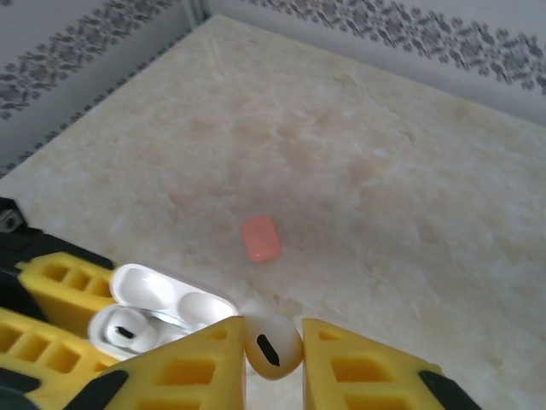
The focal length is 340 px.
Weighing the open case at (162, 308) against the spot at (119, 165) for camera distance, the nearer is the open case at (162, 308).
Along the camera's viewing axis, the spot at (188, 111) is 58.5 cm out.
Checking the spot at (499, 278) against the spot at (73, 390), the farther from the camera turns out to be the spot at (499, 278).
